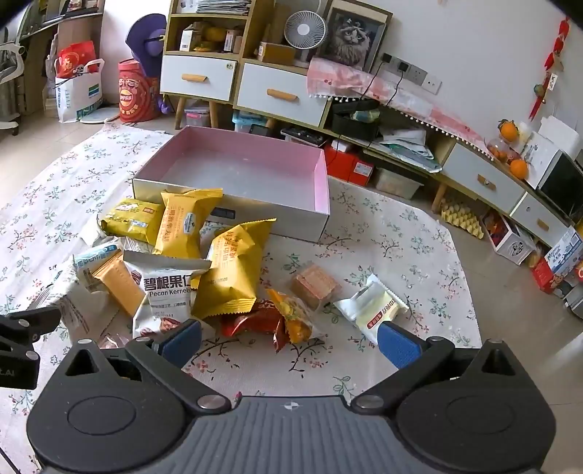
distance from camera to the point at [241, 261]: 23.0 cm
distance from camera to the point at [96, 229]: 25.1 cm
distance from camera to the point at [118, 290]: 21.3 cm
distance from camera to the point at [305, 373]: 22.7 cm
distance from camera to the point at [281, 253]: 31.8 cm
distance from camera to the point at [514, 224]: 107.7 cm
